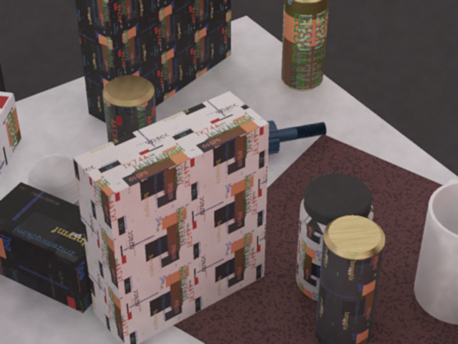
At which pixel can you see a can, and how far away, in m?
(349,280), 0.843 m

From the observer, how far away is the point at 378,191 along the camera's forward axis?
3.554 feet

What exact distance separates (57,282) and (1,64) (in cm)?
194.2

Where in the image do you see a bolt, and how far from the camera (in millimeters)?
(292,134), 1122 millimeters

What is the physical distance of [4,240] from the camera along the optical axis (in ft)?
3.12

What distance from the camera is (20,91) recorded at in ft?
8.81

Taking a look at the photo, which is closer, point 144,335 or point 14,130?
point 144,335

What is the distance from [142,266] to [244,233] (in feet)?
0.38

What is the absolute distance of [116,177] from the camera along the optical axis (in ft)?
2.64

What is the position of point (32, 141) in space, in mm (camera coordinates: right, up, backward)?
(-231, 36, -1155)

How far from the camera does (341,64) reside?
2779 mm

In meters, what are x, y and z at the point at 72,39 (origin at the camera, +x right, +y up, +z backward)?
(-0.459, 0.390, -2.880)

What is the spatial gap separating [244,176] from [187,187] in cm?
6.4

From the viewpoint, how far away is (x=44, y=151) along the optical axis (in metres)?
1.14

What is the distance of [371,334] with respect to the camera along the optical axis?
0.91 meters

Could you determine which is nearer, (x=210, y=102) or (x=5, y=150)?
(x=210, y=102)

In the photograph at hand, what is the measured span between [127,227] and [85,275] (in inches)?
5.19

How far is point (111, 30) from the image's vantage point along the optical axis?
1.08 metres

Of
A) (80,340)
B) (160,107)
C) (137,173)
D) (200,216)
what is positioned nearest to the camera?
(137,173)
